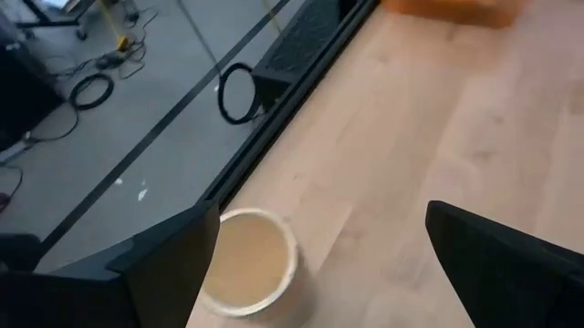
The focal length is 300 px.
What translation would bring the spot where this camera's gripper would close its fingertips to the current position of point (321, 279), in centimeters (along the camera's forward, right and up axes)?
(13.9, 1.3, -7.6)

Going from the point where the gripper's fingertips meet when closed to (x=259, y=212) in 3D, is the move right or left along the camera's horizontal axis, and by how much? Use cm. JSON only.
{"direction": "left", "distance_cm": 3.0}

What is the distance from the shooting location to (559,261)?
62mm

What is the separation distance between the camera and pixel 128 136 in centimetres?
157.6

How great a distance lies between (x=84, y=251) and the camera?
49.04 inches

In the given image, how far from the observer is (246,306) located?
0.14 metres

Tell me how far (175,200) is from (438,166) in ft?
4.01

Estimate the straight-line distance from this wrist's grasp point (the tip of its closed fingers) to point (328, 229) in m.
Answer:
0.17

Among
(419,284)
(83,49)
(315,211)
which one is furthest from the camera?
(83,49)

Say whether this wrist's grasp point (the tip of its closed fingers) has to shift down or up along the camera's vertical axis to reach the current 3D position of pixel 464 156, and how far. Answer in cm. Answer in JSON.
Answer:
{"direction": "up", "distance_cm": 2.9}

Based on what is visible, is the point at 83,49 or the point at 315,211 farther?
the point at 83,49

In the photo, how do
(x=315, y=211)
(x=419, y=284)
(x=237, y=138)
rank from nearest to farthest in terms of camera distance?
(x=419, y=284) < (x=315, y=211) < (x=237, y=138)

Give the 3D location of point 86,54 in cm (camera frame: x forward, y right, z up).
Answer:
(208.0, -147.9, 80.1)

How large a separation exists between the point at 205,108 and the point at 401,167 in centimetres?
145.8

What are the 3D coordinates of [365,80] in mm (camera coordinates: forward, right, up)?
(365, 88, 107)

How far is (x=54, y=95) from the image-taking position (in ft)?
5.83

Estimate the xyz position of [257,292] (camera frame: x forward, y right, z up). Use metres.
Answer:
(0.152, -0.019, -0.065)

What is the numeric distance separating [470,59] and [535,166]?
155 mm

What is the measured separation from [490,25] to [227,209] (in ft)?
1.32

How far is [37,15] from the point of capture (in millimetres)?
2120

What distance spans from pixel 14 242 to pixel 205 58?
1.32 meters

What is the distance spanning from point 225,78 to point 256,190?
3.573 ft

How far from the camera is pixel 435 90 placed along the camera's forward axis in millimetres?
340

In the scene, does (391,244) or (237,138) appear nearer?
(391,244)

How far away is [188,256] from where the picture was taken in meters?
0.08

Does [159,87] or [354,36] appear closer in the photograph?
[354,36]

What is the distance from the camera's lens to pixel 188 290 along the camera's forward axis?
0.08 meters
